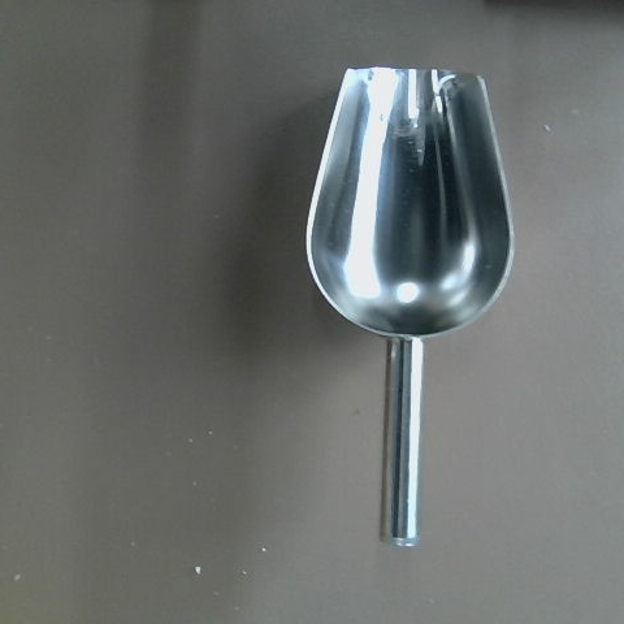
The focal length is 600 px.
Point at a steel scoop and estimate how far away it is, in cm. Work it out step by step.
Pixel: (408, 228)
Edges: (409, 69), (409, 545)
Apparent size = 545 − 69 = 476 px
Real size ≈ 23.4 cm
Distance from the camera = focal length × real size ÷ apparent size = 600 × 23.4 ÷ 476 = 29.5 cm
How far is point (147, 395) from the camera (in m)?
0.32
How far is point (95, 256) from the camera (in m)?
0.32
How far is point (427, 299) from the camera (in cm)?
28.9
